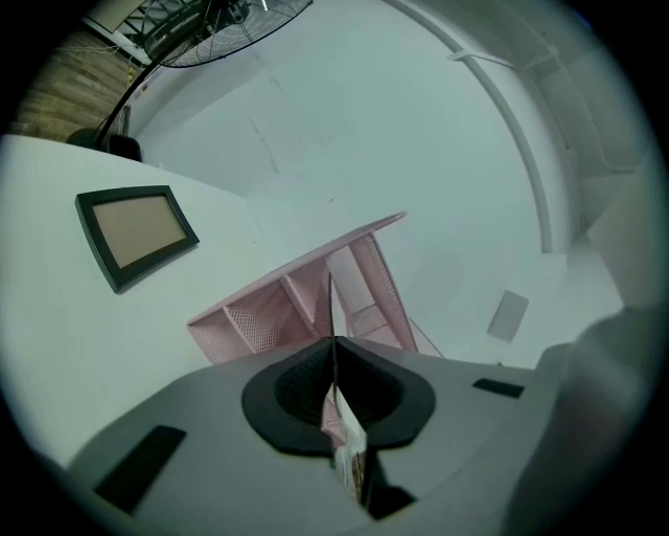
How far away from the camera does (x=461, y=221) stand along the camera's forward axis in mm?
484

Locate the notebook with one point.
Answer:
[330, 304]

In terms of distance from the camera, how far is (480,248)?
1.655 ft

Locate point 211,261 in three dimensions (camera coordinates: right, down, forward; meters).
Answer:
(-0.221, -0.009, 0.243)

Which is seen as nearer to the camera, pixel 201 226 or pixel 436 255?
pixel 201 226

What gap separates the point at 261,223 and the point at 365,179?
0.356 metres

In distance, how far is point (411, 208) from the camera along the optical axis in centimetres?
47.4

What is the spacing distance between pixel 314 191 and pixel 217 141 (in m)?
0.431

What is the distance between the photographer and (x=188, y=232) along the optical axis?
200 mm

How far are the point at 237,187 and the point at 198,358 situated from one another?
19.80 inches

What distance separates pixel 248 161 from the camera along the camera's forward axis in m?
0.432

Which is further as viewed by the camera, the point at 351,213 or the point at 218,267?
the point at 351,213

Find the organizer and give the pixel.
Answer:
[261,314]

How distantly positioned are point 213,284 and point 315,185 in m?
0.387

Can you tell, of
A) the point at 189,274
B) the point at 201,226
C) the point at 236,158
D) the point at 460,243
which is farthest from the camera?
the point at 460,243

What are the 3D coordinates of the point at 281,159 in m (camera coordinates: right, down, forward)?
(-0.167, -0.341, 0.436)

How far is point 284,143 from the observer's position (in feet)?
1.399

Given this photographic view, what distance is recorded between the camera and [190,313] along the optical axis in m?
0.168

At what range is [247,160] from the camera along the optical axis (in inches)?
16.96
